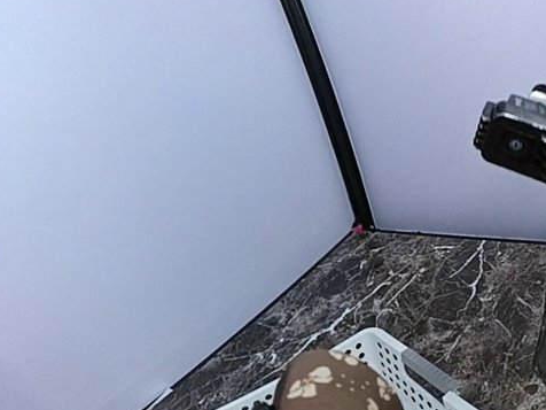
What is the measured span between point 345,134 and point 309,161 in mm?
112

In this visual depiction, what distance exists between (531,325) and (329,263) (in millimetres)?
415

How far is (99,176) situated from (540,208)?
0.737 meters

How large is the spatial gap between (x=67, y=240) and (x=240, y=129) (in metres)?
0.354

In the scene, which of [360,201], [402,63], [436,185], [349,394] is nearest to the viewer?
[349,394]

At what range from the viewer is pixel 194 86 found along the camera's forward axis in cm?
63.2

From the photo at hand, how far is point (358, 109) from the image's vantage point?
0.800 metres

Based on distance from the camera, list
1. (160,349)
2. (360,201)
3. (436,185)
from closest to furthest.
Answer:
(160,349) → (436,185) → (360,201)

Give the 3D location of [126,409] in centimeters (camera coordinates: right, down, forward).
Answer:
(-23.6, 32.9, 54.7)

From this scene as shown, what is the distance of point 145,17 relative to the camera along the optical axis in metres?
0.567

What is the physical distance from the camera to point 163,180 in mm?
600

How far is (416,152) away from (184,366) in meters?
0.594

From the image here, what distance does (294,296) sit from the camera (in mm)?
702

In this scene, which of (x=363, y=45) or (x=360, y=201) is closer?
(x=363, y=45)

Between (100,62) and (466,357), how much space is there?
2.125ft

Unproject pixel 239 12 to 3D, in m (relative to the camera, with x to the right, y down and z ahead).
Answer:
(-0.064, -0.366, 0.687)

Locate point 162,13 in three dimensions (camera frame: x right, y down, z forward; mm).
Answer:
(-184, -319, 586)

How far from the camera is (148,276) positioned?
582 millimetres

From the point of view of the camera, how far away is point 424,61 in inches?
25.19

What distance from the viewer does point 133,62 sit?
1.838 feet

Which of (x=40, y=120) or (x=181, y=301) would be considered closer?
(x=40, y=120)

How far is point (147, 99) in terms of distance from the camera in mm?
578

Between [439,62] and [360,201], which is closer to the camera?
[439,62]
